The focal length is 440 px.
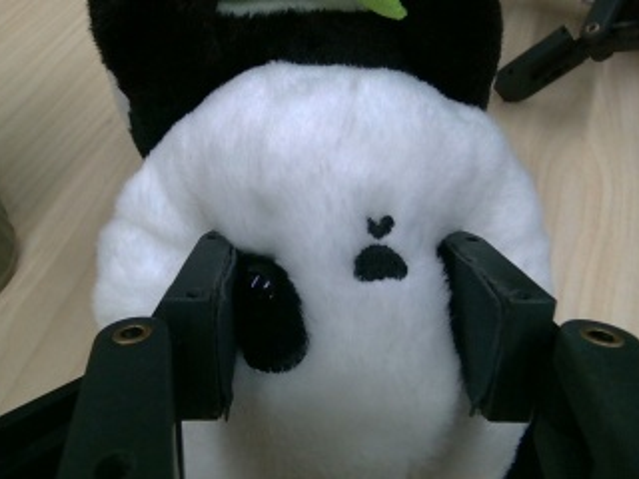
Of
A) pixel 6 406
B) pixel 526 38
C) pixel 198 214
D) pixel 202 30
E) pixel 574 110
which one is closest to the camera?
pixel 198 214

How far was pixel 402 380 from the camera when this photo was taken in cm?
8.4

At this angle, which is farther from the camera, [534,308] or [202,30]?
[202,30]

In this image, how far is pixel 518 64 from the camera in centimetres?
21.8

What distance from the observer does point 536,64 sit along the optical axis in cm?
21.4

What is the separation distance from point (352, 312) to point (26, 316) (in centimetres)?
16.5

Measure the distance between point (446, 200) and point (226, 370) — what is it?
5.6 centimetres

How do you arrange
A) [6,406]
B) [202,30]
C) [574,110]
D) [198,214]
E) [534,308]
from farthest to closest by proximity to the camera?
[574,110] > [6,406] > [202,30] > [198,214] > [534,308]

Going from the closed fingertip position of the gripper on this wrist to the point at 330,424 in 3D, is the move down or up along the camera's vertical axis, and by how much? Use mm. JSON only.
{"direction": "down", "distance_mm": 29}

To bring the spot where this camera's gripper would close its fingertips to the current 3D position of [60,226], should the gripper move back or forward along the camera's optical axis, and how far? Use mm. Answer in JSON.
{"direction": "forward", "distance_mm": 89}

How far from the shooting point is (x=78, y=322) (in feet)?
0.588

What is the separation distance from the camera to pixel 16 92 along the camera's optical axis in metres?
0.249

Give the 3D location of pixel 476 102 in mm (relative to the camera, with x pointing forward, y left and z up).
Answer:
(133, -47, 41)

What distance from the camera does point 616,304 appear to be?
0.187 m

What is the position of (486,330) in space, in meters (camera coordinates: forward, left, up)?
(0.076, -0.029, -0.016)

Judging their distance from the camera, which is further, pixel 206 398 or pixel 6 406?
pixel 6 406

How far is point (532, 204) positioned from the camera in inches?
4.18

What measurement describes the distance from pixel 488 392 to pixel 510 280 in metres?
0.020

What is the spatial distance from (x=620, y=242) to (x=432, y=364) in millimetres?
166

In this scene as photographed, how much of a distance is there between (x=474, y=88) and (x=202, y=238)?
3.59 inches

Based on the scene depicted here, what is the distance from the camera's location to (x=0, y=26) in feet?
0.924

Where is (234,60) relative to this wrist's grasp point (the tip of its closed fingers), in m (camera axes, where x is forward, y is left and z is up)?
(0.001, 0.028, 0.056)

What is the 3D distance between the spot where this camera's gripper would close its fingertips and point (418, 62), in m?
0.063

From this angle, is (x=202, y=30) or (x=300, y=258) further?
(x=202, y=30)

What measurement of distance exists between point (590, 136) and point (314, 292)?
0.218 metres

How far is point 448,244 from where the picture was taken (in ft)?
0.301

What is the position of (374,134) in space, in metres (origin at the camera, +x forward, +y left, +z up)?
(0.086, -0.011, 0.021)
